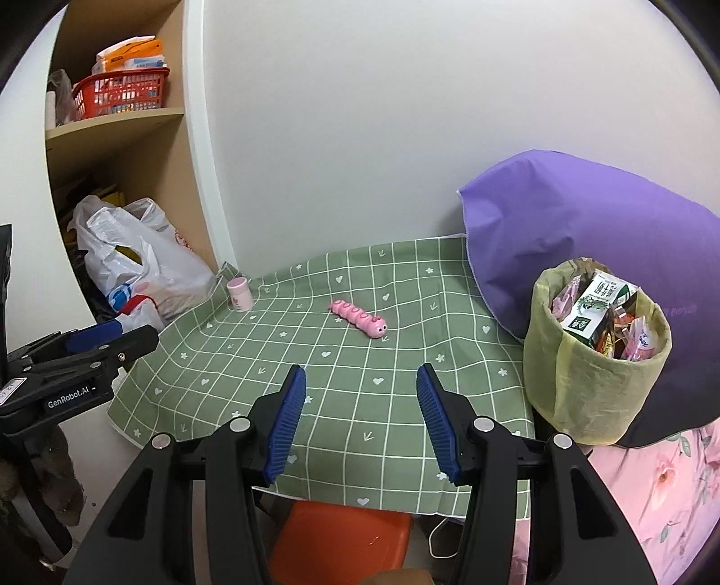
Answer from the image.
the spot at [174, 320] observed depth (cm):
44.9
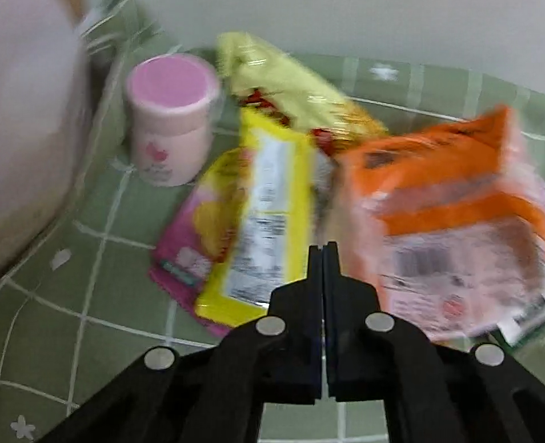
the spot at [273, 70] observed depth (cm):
24.2
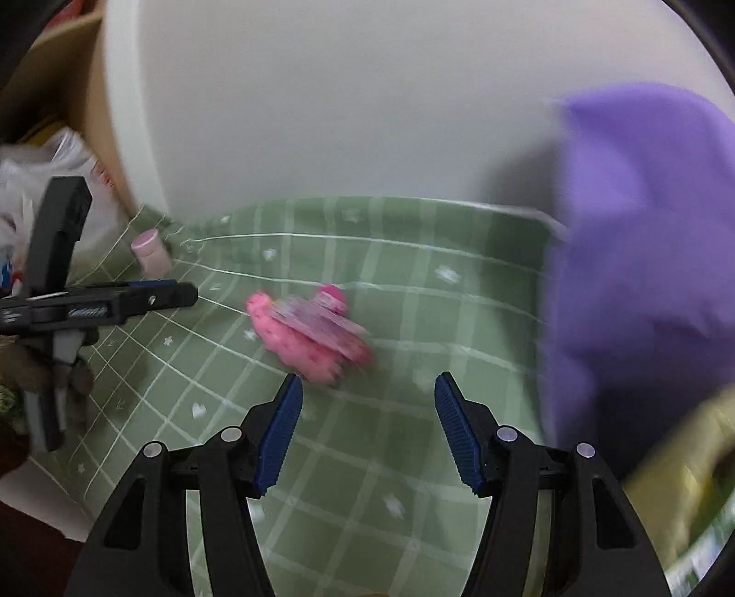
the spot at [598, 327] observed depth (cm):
14.6
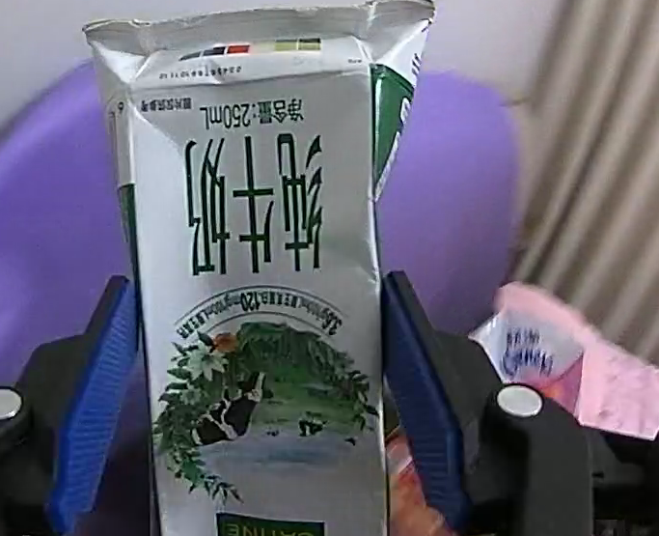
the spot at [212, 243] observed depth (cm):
11.3
